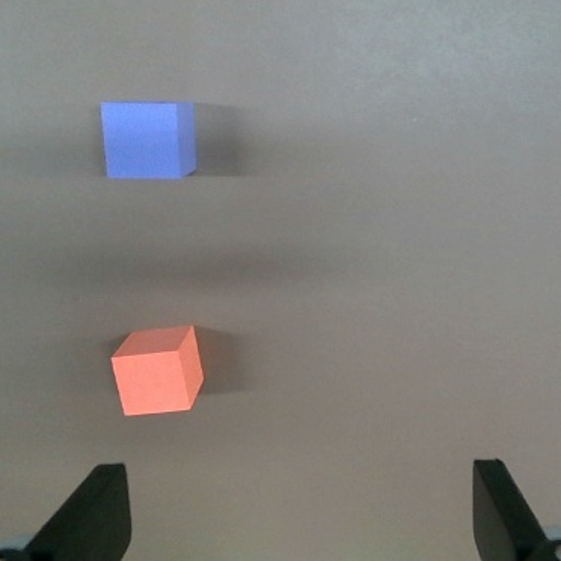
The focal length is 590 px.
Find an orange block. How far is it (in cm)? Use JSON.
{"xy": [159, 368], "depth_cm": 52.2}
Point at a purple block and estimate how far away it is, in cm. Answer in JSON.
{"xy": [148, 141], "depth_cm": 46.1}
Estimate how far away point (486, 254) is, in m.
0.561
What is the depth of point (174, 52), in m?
0.504
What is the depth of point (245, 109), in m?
0.518
